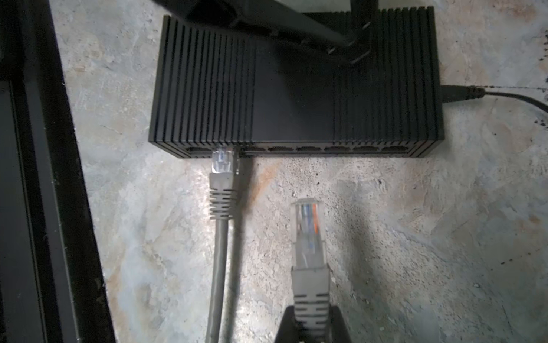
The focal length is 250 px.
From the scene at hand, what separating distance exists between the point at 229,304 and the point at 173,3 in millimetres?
125

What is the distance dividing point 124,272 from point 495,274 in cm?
19.7

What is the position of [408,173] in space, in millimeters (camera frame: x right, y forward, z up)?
(74, 128, -1)

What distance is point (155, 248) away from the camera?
0.494ft

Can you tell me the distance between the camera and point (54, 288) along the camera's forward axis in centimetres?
15.8

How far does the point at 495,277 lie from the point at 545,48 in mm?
128

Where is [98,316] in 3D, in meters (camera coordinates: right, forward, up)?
(-0.094, 0.153, -0.074)

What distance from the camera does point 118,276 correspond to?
152 mm

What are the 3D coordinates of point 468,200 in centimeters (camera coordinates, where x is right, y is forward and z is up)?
(10.4, 12.0, -1.4)

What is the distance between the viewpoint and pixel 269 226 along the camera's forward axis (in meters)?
0.139

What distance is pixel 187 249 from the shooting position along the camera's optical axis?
5.77 inches

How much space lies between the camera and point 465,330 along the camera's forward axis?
110 millimetres

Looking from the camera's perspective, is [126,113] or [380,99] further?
[126,113]

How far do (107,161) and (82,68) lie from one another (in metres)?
0.063

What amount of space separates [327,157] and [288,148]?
2.3 centimetres

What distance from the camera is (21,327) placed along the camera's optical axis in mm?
157

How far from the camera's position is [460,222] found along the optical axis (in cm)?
11.9

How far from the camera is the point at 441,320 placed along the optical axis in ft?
0.369

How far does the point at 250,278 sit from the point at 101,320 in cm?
8.6

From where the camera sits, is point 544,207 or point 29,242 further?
point 29,242

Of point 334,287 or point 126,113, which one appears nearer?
point 334,287
